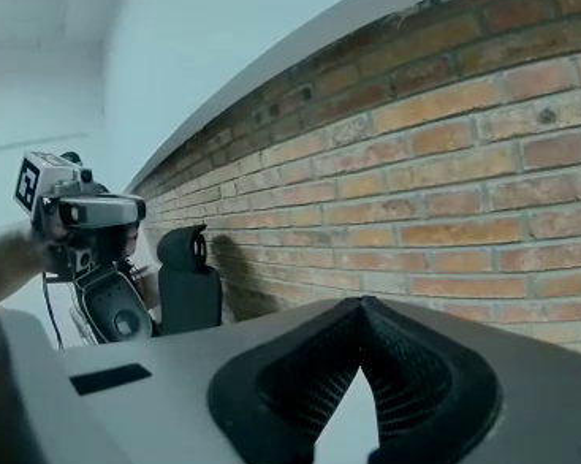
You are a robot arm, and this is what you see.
What is the depth value of point x=336, y=76?
About 42.5 centimeters.
Tell me the distance between the camera and point x=225, y=236.
Estimated at 101.3 centimeters.
From the camera, how far is point x=379, y=212?
46.6 centimeters from the camera.
What's the camera depth reading for point x=330, y=97?
Approximately 45.4 centimeters.
Which of point x=201, y=295 and point x=383, y=265 is the camera farther from?
Point x=201, y=295 sits farther back.
Depth to point x=271, y=309, please.
That's 94.7 centimeters.
